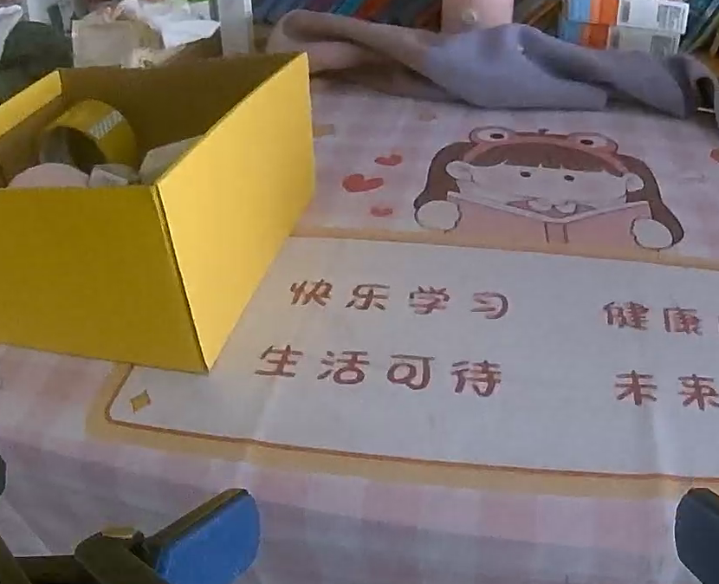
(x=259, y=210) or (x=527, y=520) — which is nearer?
(x=527, y=520)

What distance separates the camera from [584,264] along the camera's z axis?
16.35 inches

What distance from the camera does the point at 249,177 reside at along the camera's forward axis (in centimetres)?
38.6

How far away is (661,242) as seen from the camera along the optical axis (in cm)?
43.3

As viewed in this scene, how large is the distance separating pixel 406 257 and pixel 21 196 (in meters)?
0.249

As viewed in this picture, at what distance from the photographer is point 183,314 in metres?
0.330

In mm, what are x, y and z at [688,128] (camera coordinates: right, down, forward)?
(341, -180, 607)

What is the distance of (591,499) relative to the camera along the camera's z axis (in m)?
0.270

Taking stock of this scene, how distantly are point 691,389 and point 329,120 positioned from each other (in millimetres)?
447

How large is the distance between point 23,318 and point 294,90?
9.22 inches

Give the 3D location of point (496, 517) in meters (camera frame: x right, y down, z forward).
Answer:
(0.059, 0.099, 0.268)

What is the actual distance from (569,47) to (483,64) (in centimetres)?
10.0

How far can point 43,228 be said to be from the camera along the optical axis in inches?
12.34

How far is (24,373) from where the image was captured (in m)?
0.366

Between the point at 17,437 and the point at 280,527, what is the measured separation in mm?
165

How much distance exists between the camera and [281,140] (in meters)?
0.431

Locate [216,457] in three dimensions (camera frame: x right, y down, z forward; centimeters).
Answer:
(-7.2, 8.0, 30.8)

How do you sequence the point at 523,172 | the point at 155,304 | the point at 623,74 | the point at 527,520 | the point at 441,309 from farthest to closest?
1. the point at 623,74
2. the point at 523,172
3. the point at 441,309
4. the point at 155,304
5. the point at 527,520

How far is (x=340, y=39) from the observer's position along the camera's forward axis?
0.682 m

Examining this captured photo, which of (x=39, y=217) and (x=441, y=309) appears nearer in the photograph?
(x=39, y=217)

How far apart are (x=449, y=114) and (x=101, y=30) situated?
39.0 cm

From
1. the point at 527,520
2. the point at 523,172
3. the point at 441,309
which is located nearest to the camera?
the point at 527,520

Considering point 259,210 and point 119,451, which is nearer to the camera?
point 119,451
